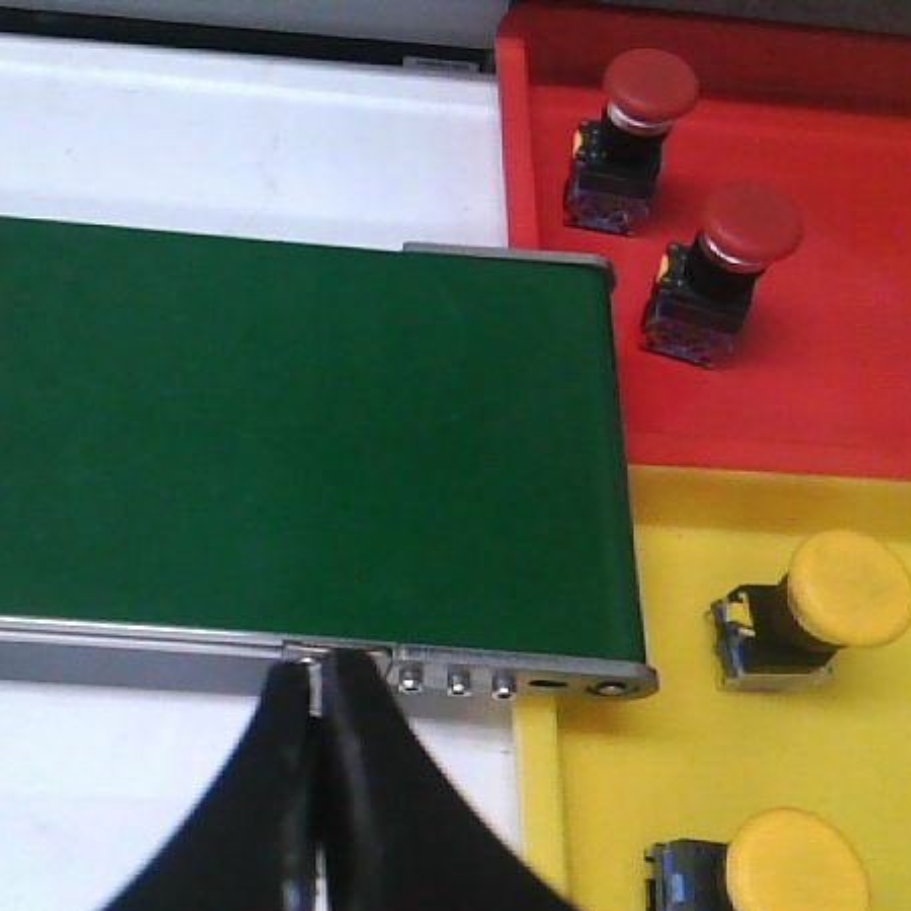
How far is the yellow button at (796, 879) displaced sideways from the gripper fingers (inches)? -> Around 4.8 inches to the right.
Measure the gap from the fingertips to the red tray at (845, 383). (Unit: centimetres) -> Close to 39.3 centimetres.
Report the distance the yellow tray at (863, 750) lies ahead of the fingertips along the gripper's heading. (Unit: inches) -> 8.0 inches.
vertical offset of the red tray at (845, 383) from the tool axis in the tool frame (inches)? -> In the end effector's frame, the vertical correction needed to align with the red tray at (845, 383) is 1.9 inches down.
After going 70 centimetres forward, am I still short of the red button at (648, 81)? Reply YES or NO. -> NO.
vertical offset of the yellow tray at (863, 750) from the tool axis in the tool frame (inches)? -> Go 5.9 inches down.
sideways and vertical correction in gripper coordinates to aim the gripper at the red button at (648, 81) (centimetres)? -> The gripper should go 12.8 centimetres to the right and 7.2 centimetres up.
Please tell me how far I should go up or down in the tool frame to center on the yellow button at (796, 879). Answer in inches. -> You'd move 4.9 inches down.
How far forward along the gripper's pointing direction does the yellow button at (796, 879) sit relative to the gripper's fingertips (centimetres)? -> Roughly 11.2 centimetres.
